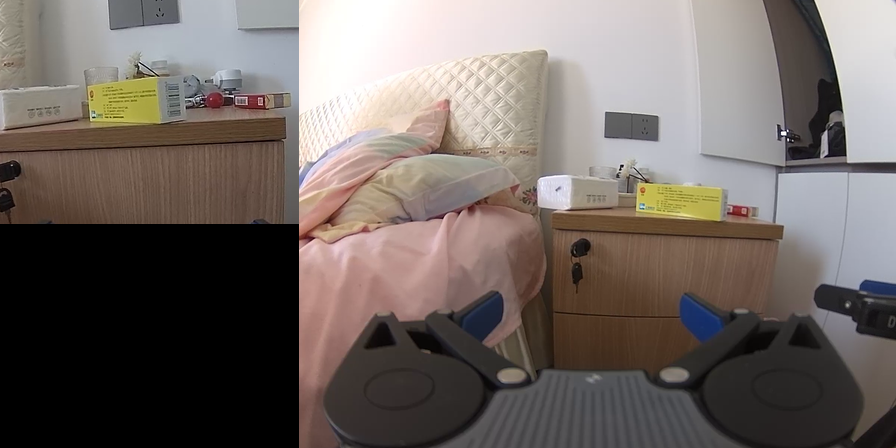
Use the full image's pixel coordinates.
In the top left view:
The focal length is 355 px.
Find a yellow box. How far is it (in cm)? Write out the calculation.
Position in the image: (135, 100)
Edges: (135, 79), (137, 123)
Span in the image = √((137 − 135)² + (123 − 79)²) = 44 px
True span ≈ 5.3 cm
Distance = focal length × true span / span in the image = 355 × 5.3 / 44 = 42.8 cm
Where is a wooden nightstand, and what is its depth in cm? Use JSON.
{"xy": [147, 198], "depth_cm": 42.4}
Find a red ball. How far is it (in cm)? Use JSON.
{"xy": [213, 99], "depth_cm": 61.4}
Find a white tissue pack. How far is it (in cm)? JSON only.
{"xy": [35, 107], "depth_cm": 51.0}
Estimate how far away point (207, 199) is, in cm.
40.9
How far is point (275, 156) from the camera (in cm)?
38.5
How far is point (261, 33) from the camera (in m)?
0.796
